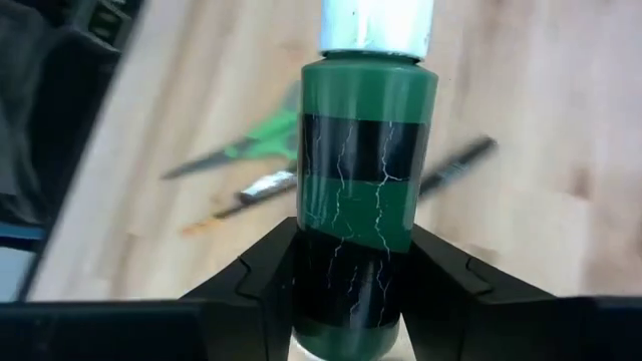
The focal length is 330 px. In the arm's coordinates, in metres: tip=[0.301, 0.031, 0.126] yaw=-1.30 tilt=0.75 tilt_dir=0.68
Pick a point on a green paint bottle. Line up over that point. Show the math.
Green paint bottle: at (368, 191)
Going straight down, the gripper lands at: (351, 233)
Offset right in the picture ≈ 0.013 m
Offset up in the picture ≈ 0.004 m
Picture right, in the arm's axes = (cos(yaw), sin(yaw)) = (cos(-1.30), sin(-1.30)) = (0.267, -0.964)
Picture up, in the arm's axes = (-sin(yaw), cos(yaw)) = (0.964, 0.267)
Move = offset right × picture right + offset up × picture up = 0.013 × (0.267, -0.964) + 0.004 × (0.964, 0.267) = (0.007, -0.011) m
Target = tip + move = (0.301, 0.031) + (0.007, -0.011) = (0.308, 0.020) m
Length of the move = √(0.007² + (-0.011)²) = 0.013 m
Lined up to begin with (within 0.02 m)? 0.013 < 0.02, so yes
